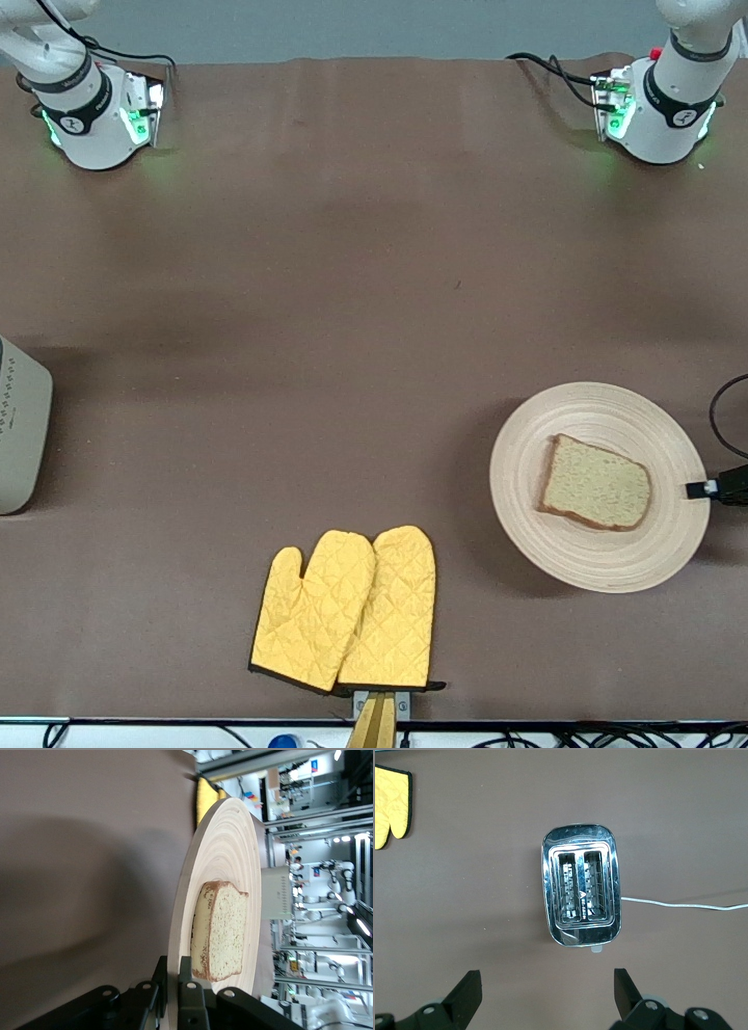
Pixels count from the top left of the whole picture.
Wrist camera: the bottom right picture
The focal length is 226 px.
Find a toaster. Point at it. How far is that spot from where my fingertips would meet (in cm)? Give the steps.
Where the fingertips would meet: at (547, 973), depth ~ 16.4 cm
Toaster: at (581, 890), depth ~ 45.7 cm
Forward = object depth - fingertip depth = 45.7 - 16.4 = 29.3 cm
Right of the fingertips ~ 4.9 cm
Down from the fingertips ~ -6.1 cm
Distance = sqrt(forward**2 + right**2 + down**2) = sqrt(29.3**2 + 4.9**2 + (-6.1)**2) = 30.3 cm
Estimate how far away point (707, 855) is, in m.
0.627
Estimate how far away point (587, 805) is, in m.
0.621
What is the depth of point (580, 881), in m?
0.456
